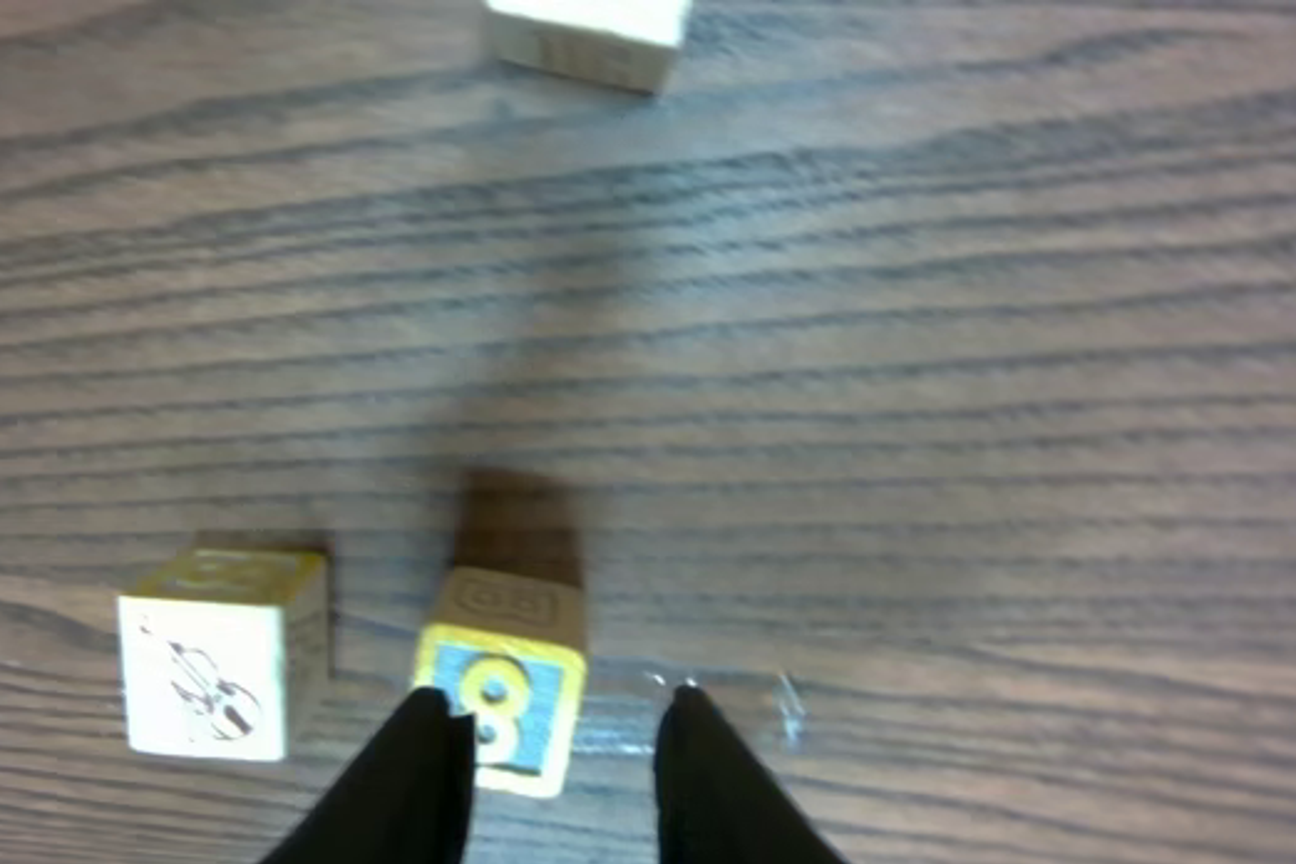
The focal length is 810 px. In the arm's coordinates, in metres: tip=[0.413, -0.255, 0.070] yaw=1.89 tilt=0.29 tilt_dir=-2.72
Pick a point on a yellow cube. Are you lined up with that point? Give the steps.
Yellow cube: at (502, 696)
Where the gripper would land: (542, 552)
Error right in the picture ≈ -0.006 m
Error up in the picture ≈ -0.018 m
Picture right, in the arm's axes = (cos(yaw), sin(yaw)) = (cos(1.89), sin(1.89)) = (-0.314, 0.949)
Picture up, in the arm's axes = (-sin(yaw), cos(yaw)) = (-0.949, -0.314)
Move = error right × picture right + error up × picture up = -0.006 × (-0.314, 0.949) + (-0.018) × (-0.949, -0.314) = (0.019, 0.000) m
New position = tip + move = (0.413, -0.255) + (0.019, 0.000) = (0.432, -0.255) m
Distance to move = √(0.019² + 0.000²) = 0.019 m
Lined up (within 0.02 m)? 0.019 < 0.02, so yes
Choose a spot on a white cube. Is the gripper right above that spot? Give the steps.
White cube: at (212, 669)
Where the gripper would land: (542, 552)
Error right in the picture ≈ -0.058 m
Error up in the picture ≈ -0.015 m
Picture right, in the arm's axes = (cos(yaw), sin(yaw)) = (cos(1.89), sin(1.89)) = (-0.314, 0.949)
Picture up, in the arm's axes = (-sin(yaw), cos(yaw)) = (-0.949, -0.314)
Move = error right × picture right + error up × picture up = -0.058 × (-0.314, 0.949) + (-0.015) × (-0.949, -0.314) = (0.032, -0.050) m
New position = tip + move = (0.413, -0.255) + (0.032, -0.050) = (0.445, -0.305) m
Distance to move = √(0.032² + (-0.050)²) = 0.059 m
Lined up (within 0.02 m)? 0.059 ≥ 0.02, so no
